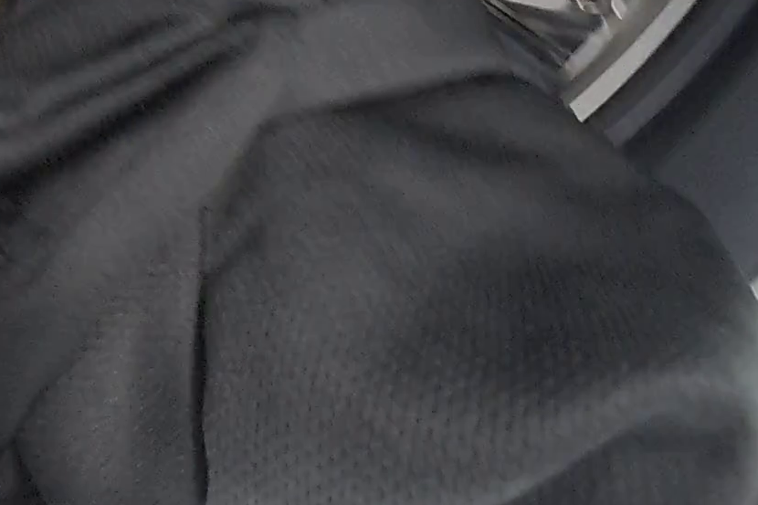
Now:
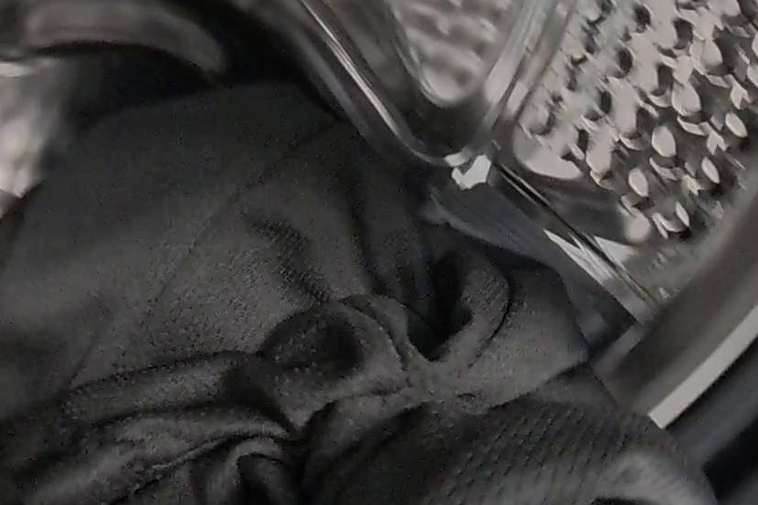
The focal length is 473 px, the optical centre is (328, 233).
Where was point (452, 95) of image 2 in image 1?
out of view
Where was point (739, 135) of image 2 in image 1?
out of view
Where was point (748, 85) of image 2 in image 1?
out of view
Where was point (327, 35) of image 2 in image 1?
out of view
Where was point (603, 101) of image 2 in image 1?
out of view
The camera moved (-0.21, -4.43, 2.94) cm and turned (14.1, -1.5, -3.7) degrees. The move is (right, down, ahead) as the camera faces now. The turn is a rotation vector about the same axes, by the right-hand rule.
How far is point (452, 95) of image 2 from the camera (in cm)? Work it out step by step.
Same point in image 1: out of view, so can't triangulate
Estimated depth ≈ 30.0 cm
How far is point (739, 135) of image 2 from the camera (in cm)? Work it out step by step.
Same point in image 1: out of view, so can't triangulate
Estimated depth ≈ 18.8 cm
